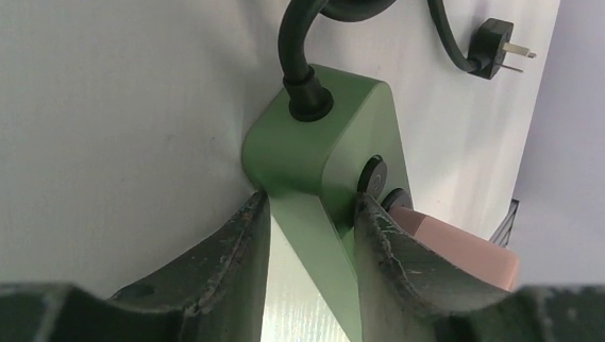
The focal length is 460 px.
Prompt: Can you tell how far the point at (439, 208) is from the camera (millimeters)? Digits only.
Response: 352

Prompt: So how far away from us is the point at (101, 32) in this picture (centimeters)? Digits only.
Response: 9

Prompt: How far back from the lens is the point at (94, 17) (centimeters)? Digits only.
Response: 9

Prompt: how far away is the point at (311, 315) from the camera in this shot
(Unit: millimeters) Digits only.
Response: 213

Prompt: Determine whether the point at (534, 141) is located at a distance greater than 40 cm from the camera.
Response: Yes

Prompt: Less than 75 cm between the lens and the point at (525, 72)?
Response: Yes

